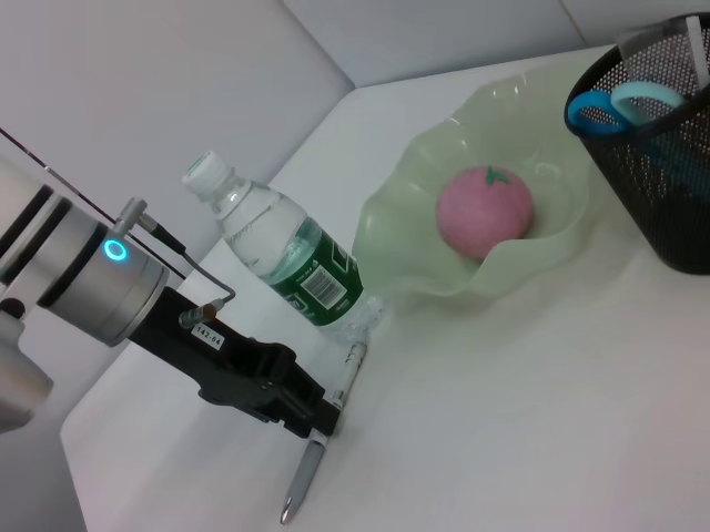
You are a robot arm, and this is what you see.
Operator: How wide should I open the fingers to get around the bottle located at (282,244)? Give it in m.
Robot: around 0.056 meters
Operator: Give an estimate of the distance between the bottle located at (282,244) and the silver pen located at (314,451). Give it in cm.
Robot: around 14.4 centimeters
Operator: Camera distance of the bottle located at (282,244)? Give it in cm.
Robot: around 47.2 centimeters
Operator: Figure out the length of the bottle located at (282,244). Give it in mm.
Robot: around 178 millimeters
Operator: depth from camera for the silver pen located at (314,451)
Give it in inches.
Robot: around 17.8 inches
